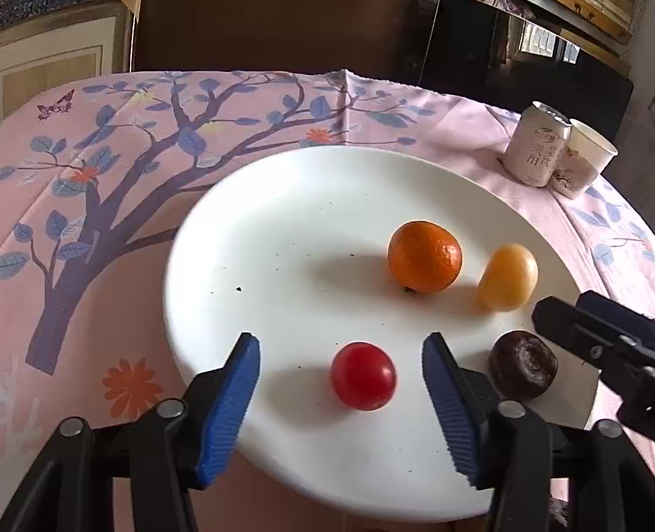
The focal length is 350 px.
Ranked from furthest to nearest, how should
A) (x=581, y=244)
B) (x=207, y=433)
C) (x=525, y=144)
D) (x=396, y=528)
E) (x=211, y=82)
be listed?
(x=211, y=82)
(x=525, y=144)
(x=581, y=244)
(x=396, y=528)
(x=207, y=433)

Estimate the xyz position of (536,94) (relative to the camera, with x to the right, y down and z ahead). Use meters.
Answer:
(0.720, -0.588, 0.958)

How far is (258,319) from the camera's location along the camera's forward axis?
0.596ft

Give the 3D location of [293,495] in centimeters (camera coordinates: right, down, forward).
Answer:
(-1.6, 10.0, 13.0)

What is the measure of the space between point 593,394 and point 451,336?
9.3 centimetres

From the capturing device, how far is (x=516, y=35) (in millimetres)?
808

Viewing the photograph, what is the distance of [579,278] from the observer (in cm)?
25.7

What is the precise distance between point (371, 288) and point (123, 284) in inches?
5.86

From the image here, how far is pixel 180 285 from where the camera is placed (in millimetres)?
155

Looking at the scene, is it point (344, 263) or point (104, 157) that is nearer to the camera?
point (344, 263)

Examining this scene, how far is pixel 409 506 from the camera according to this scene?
0.102m

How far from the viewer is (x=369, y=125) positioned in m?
0.365

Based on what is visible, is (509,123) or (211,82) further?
(509,123)

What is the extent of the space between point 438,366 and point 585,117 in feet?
4.783

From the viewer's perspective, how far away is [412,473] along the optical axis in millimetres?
131

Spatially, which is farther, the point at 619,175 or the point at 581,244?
the point at 619,175

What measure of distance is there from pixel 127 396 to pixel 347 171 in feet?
0.699

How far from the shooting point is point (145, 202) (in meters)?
0.232

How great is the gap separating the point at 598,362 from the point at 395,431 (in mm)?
95

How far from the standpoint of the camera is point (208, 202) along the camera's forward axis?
0.193 m

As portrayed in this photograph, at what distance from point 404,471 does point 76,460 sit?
12.6cm

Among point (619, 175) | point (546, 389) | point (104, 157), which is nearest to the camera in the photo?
point (546, 389)

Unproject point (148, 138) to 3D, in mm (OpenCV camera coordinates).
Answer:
(-170, -118, 287)
